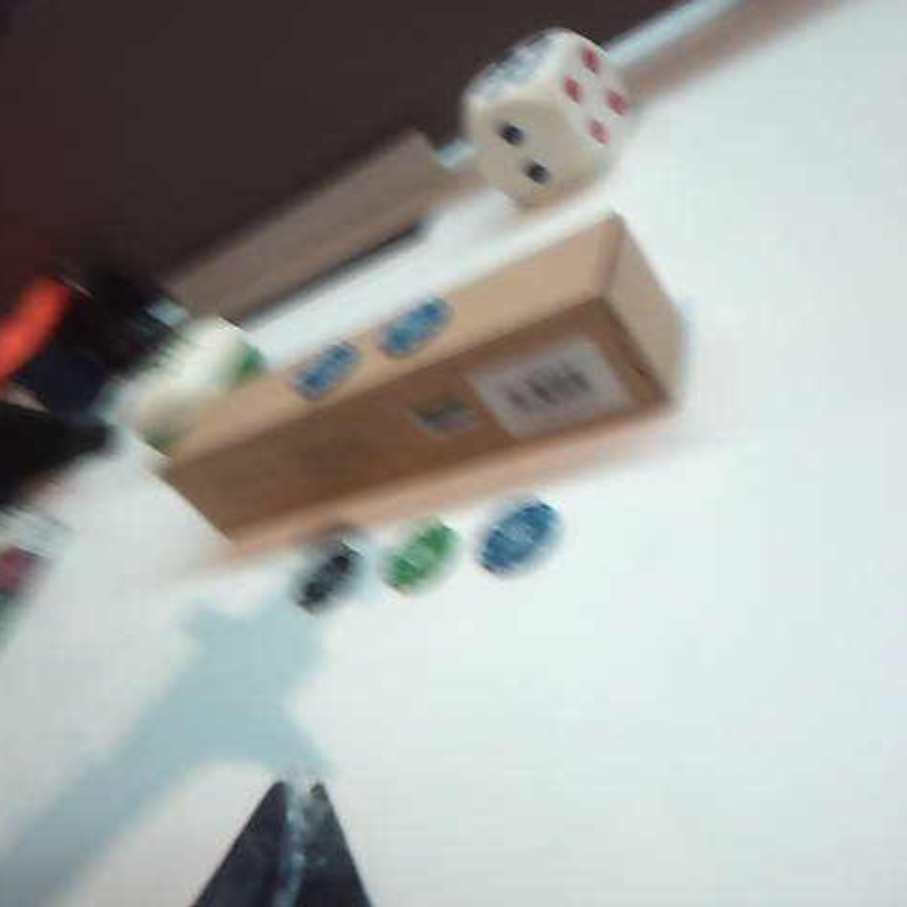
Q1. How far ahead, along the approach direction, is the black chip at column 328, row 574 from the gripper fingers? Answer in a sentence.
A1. The black chip at column 328, row 574 is 10.9 in ahead.

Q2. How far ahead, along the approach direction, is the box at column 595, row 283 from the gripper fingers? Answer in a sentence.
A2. The box at column 595, row 283 is 10.5 in ahead.

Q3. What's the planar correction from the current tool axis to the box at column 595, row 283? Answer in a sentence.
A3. To center the box at column 595, row 283 on the tool axis, the gripper moves 3.5 in to the right and 1.6 in down.

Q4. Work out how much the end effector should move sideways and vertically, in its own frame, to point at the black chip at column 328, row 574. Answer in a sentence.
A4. Move the gripper 0.9 in to the left and 7.9 in down.

